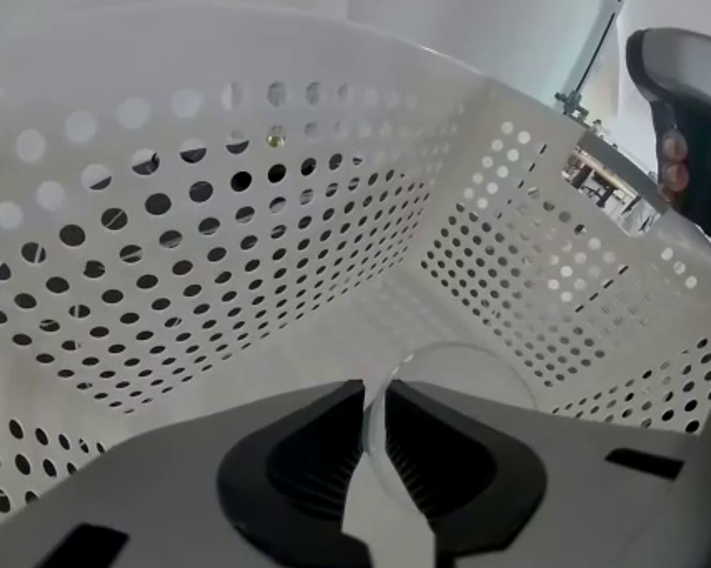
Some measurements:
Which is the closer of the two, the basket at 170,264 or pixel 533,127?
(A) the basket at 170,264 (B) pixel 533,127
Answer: A
